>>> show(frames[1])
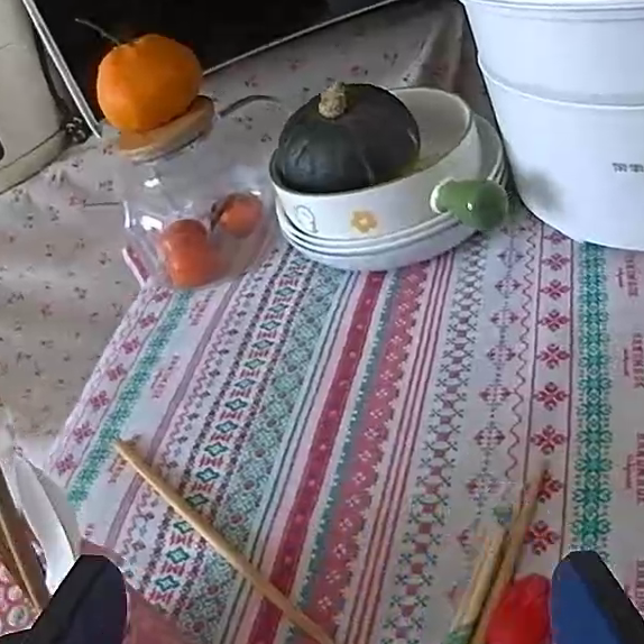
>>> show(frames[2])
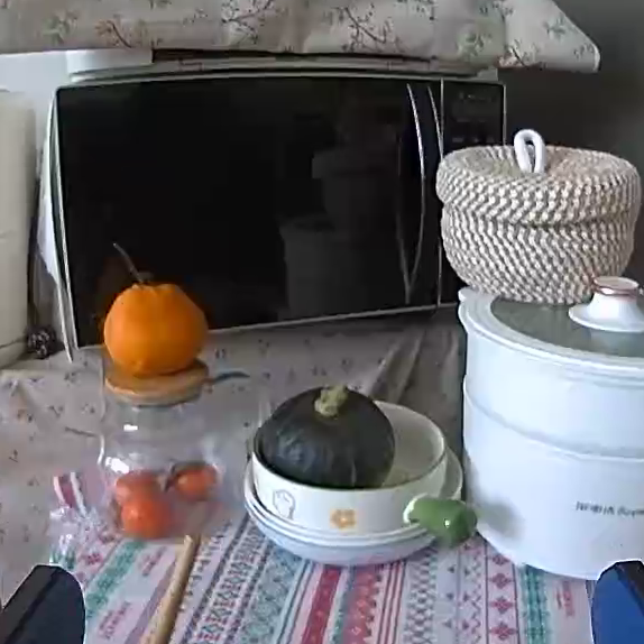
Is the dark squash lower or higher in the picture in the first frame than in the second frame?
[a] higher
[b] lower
[a]
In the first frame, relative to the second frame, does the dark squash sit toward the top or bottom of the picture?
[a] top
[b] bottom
[a]
